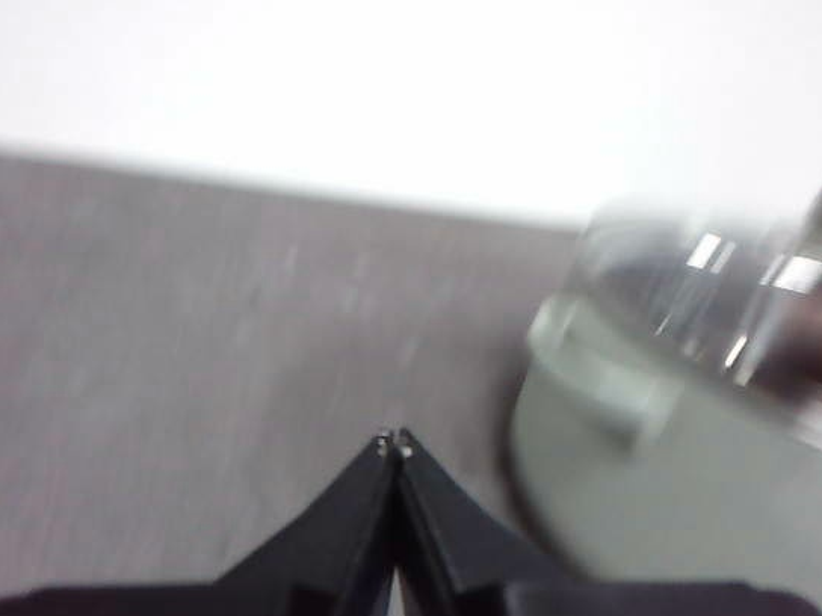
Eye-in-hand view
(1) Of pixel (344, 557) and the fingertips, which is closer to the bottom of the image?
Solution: Pixel (344, 557).
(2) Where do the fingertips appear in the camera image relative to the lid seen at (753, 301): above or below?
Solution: Below.
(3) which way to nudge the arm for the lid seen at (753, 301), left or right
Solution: Right.
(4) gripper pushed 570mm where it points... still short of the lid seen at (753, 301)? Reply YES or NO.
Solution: NO.
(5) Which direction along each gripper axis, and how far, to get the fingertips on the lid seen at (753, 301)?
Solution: Right by 218mm, down by 67mm and forward by 279mm.
